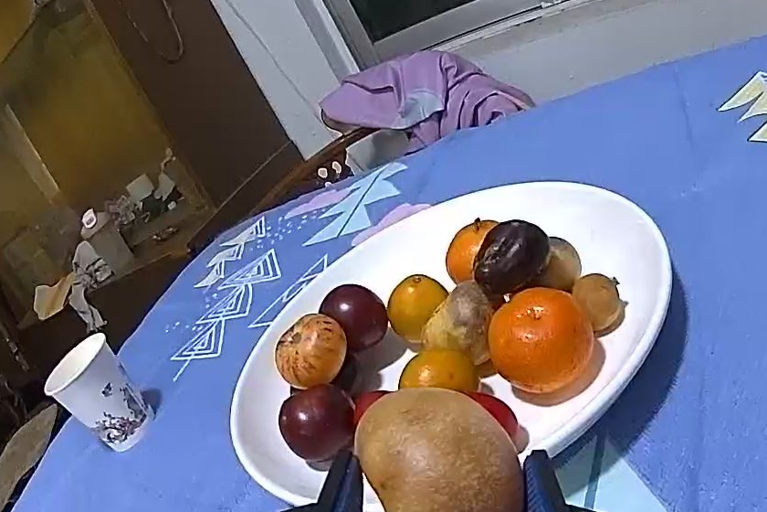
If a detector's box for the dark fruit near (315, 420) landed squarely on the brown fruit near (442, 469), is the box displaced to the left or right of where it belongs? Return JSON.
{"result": "right"}
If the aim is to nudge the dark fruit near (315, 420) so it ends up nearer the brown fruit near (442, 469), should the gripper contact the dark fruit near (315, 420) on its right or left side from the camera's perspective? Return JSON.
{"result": "left"}
